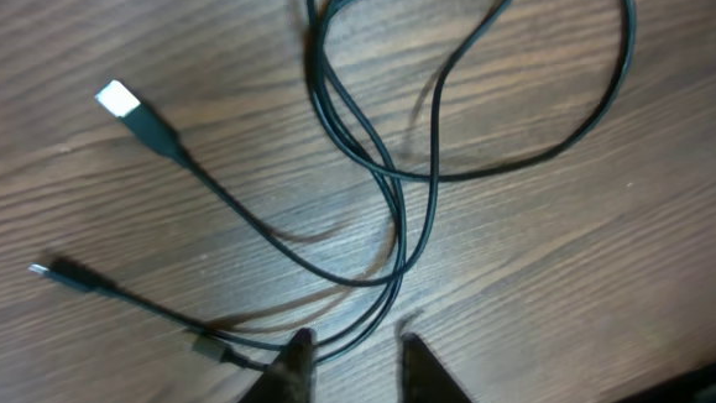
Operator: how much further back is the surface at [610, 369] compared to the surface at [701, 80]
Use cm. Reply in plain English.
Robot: The surface at [610, 369] is farther by 9.3 cm.
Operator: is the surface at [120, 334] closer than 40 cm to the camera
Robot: Yep.
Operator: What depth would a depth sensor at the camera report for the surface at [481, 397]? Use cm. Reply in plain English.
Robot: The surface at [481, 397] sits about 33.0 cm away.
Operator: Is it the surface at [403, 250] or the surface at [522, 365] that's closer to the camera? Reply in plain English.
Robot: The surface at [403, 250].
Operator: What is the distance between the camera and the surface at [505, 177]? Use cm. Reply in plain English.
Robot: Roughly 25.6 cm.
